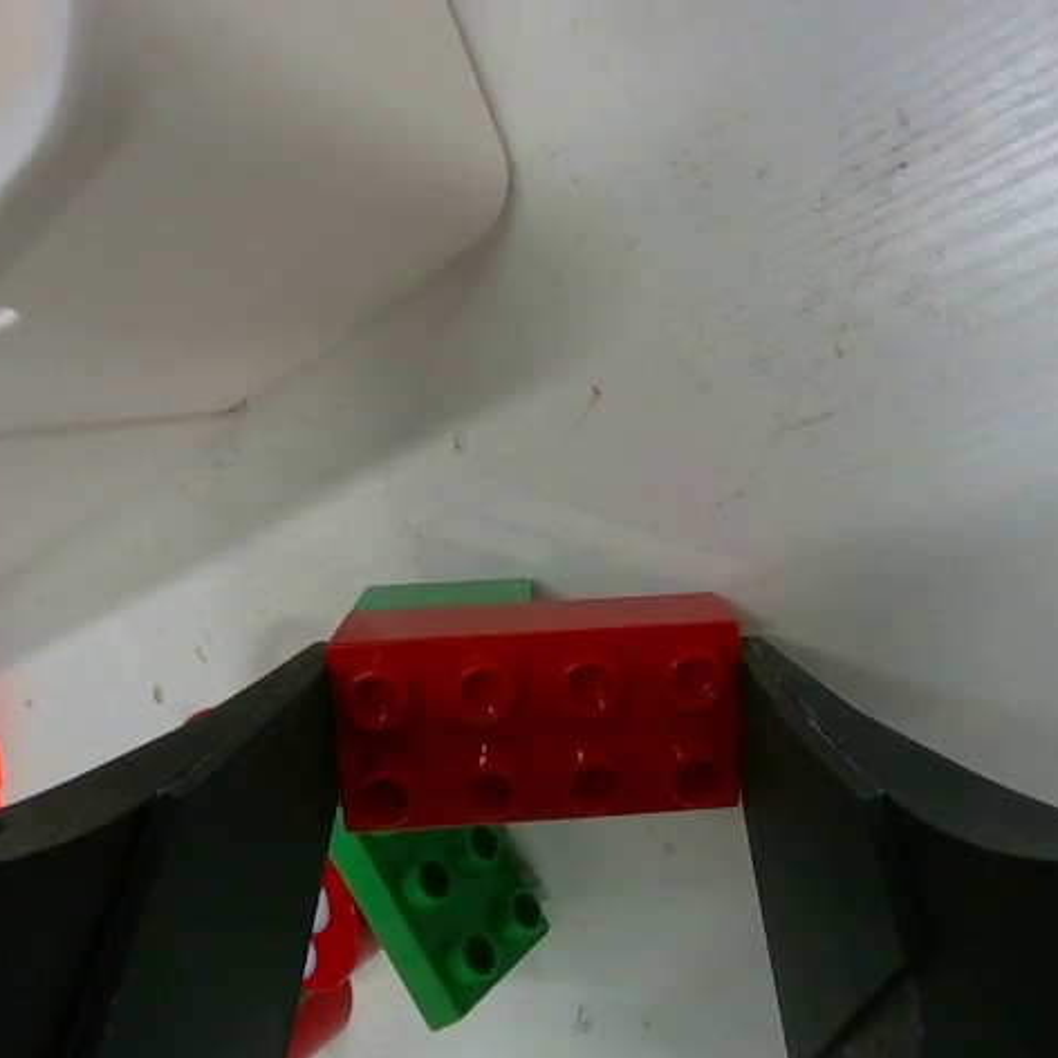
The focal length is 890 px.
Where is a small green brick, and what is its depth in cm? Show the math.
Position in the image: (447, 902)
Edge pixels: (374, 933), (514, 853)
Span in pixels = √((514 − 374)² + (933 − 853)²) = 161 px
Physical span ≈ 3.3 cm
Depth = focal length × physical span / span in pixels = 890 × 3.3 / 161 = 18.2 cm
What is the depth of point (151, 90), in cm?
8.7
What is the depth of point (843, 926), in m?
0.09
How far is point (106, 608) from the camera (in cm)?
25.0
